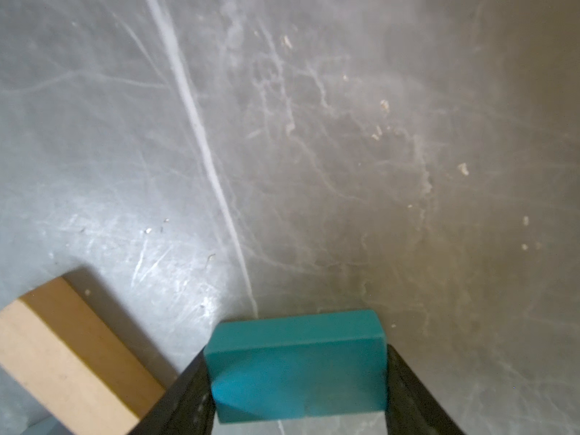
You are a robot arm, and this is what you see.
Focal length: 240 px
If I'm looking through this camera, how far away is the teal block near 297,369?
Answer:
It's 3.2 in away.
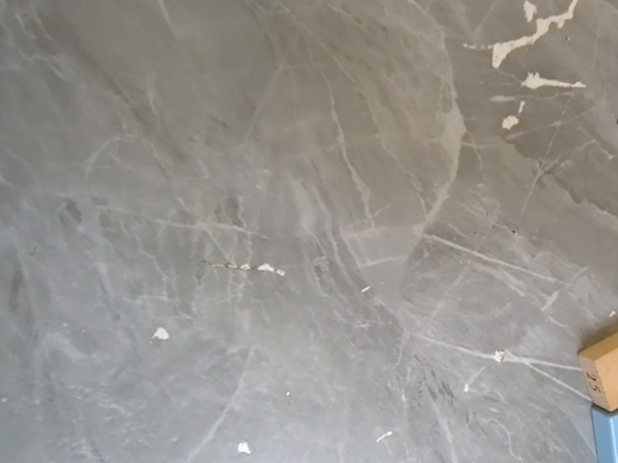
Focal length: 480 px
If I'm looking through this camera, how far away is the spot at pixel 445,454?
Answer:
It's 7.4 in away.
